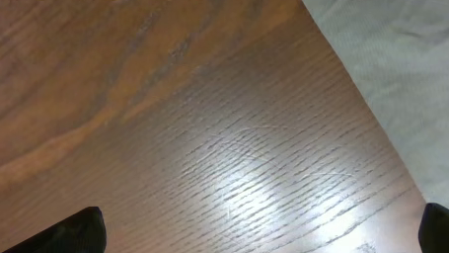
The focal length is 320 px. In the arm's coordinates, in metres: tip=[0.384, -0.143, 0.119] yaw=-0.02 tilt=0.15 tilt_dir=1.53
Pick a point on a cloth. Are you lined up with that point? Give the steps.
Cloth: at (445, 12)
Going straight down, the gripper lands at: (260, 113)
Gap right in the picture ≈ 0.112 m
Gap up in the picture ≈ 0.066 m
Picture right, in the arm's axes = (cos(yaw), sin(yaw)) = (cos(-0.02), sin(-0.02)) = (1.000, -0.020)
Picture up, in the arm's axes = (-sin(yaw), cos(yaw)) = (0.020, 1.000)
Move = gap right × picture right + gap up × picture up = 0.112 × (1.000, -0.020) + 0.066 × (0.020, 1.000) = (0.113, 0.064) m
New position = tip + move = (0.384, -0.143) + (0.113, 0.064) = (0.497, -0.079) m
Distance to move = √(0.113² + 0.064²) = 0.130 m
Lined up (within 0.02 m)? 0.130 ≥ 0.02, so no
